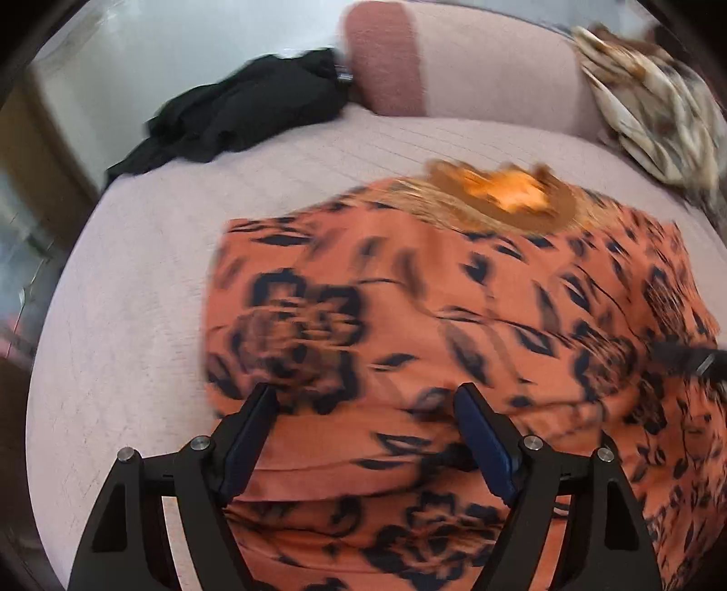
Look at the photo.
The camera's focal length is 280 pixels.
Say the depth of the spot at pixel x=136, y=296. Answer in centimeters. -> 15.9
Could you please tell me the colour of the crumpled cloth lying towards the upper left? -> The crumpled cloth towards the upper left is black.
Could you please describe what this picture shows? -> The picture shows a floral-patterned fabric spread over a pale padded surface, with other cloths lying further back and two dark gripper fingers in the foreground.
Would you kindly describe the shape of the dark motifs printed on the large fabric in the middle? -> The dark motifs are shaped like flowers and leaves.
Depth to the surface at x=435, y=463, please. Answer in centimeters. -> 9.0
